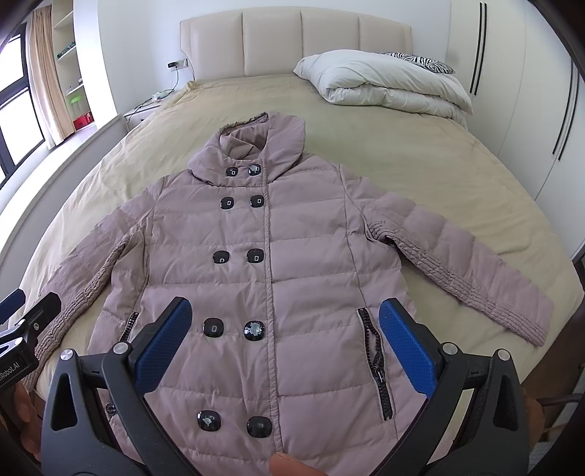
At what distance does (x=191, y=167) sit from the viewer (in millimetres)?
396

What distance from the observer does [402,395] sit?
0.159m

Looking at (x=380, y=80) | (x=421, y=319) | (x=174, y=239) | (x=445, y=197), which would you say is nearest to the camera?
(x=421, y=319)

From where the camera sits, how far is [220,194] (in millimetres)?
355

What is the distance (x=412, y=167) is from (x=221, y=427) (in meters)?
0.586

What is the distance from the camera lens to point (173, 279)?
0.832 ft

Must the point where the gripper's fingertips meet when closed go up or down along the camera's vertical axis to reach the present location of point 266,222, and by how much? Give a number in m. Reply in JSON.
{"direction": "up", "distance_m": 0.058}

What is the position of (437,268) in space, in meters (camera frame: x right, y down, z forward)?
(0.204, 0.042, 0.262)

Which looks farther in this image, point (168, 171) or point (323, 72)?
point (323, 72)

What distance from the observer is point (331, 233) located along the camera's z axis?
0.964 feet

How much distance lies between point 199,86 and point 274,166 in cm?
143.2

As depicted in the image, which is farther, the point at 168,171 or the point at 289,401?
the point at 168,171

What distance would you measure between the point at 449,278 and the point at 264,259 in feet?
0.846

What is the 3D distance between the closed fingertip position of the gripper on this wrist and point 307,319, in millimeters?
109

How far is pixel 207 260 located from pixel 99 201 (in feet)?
1.279

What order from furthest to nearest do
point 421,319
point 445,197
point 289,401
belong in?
point 445,197
point 421,319
point 289,401

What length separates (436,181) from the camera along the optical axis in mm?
429

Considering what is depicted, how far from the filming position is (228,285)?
250 millimetres

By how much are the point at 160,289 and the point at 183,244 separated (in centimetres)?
7.5

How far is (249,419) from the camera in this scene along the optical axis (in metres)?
0.161

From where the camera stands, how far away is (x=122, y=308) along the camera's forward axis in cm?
22.0

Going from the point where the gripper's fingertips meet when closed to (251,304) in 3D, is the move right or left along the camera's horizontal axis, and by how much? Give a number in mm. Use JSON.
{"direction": "left", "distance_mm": 42}

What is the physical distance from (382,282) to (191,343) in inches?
8.81

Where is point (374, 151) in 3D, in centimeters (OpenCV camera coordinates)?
(21.4, -21.6, 50.9)

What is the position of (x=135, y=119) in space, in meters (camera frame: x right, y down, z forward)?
(-1.218, -0.937, 1.306)

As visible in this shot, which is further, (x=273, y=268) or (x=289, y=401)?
(x=273, y=268)

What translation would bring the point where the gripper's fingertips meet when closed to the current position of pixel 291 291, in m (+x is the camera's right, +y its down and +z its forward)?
(0.002, 0.023, 0.119)
